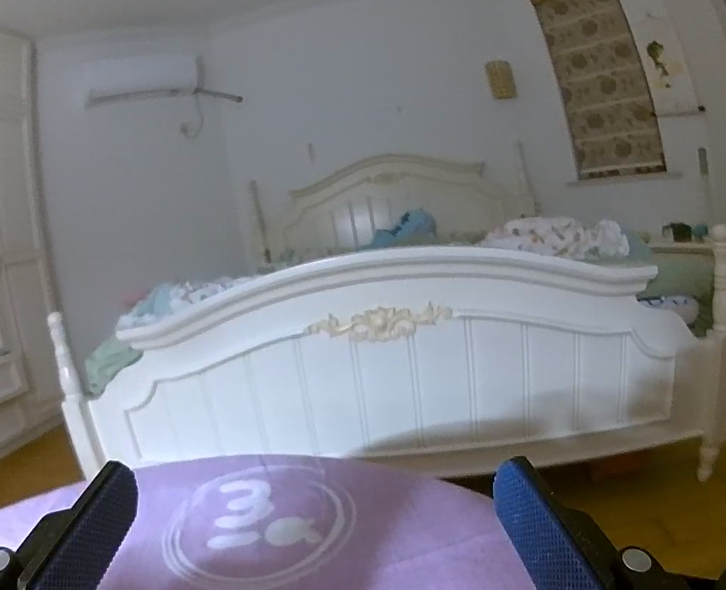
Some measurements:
### Let me know the depth of point column 467, row 568.
22.4 centimeters

### Let me know the depth of point column 426, row 232.
281.2 centimeters

### Let me know the depth of point column 110, row 34.
247.2 centimeters

### Let me know the depth of point column 224, row 371.
104.6 centimeters

### Let me know the depth of point column 466, row 570.
22.2 centimeters

### Let me know the depth of point column 211, row 268.
299.8 centimeters

### Can you tell how far point column 442, row 512 is from the camera?
28.4 centimeters

